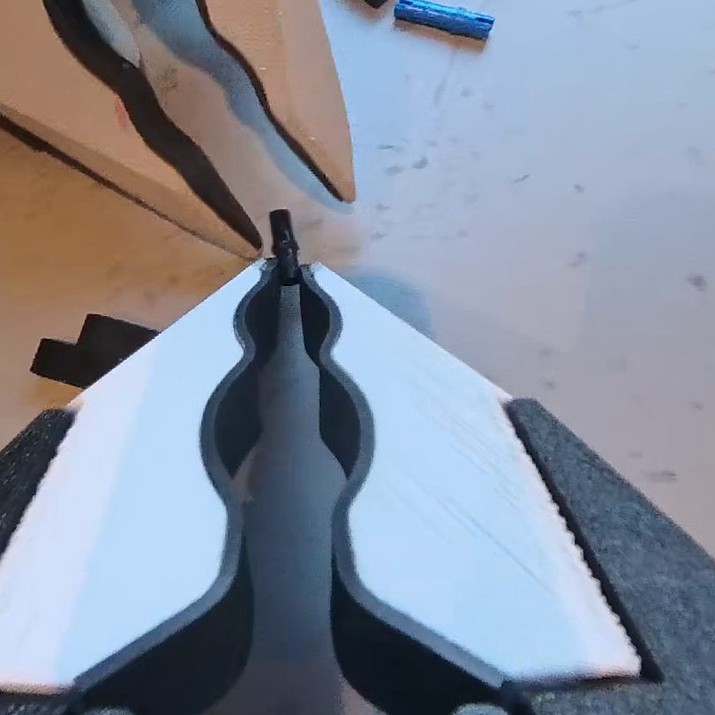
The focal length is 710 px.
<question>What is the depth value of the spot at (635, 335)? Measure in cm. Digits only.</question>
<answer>15.8</answer>
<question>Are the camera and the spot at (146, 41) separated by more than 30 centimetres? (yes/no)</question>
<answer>No</answer>
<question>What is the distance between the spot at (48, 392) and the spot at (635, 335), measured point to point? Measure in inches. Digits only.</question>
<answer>5.1</answer>
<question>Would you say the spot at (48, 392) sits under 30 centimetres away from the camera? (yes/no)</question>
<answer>Yes</answer>
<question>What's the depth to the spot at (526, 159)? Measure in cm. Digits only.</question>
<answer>16.8</answer>
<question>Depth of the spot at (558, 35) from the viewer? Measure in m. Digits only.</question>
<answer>0.175</answer>
